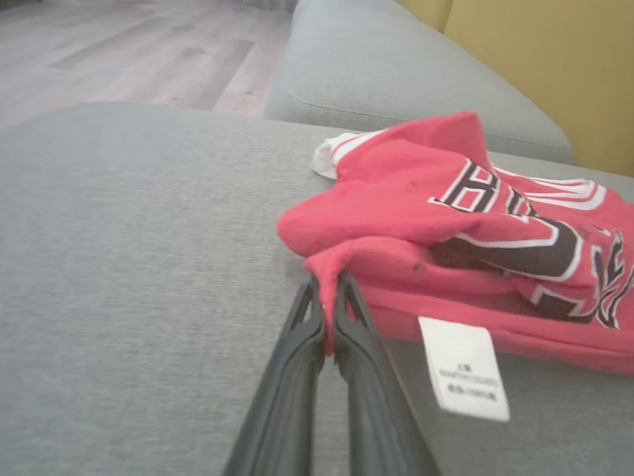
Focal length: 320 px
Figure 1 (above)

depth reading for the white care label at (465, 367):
97 mm
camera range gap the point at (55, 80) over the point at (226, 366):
1109 mm
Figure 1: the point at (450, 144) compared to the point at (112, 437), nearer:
The point at (112, 437)
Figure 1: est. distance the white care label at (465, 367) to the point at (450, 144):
188 mm
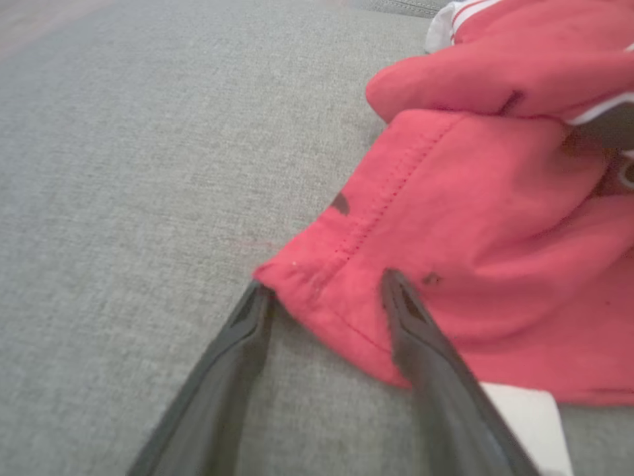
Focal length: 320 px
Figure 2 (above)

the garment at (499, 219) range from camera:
89 mm
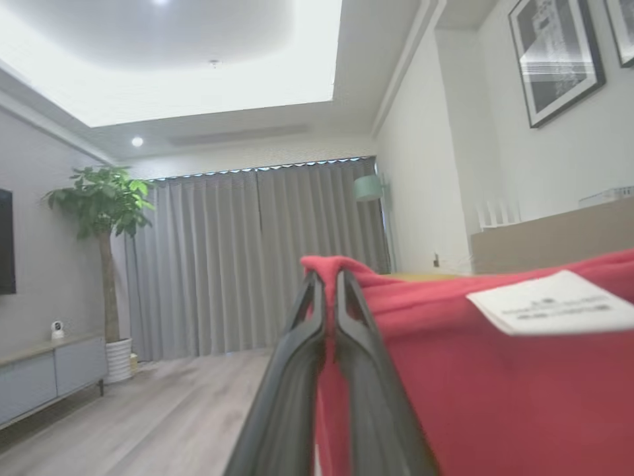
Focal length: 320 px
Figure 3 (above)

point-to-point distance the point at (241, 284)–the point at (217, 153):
1551 mm
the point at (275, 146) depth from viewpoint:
3859 mm
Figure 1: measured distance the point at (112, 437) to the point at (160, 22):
2658 mm
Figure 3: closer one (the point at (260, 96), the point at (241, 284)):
The point at (260, 96)
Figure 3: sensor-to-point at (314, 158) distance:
3854 mm
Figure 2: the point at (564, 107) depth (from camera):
88 mm
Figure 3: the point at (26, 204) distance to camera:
2452 mm
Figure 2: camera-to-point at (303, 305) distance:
90 mm
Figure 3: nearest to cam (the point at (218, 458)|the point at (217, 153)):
The point at (218, 458)
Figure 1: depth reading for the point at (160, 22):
2127 mm
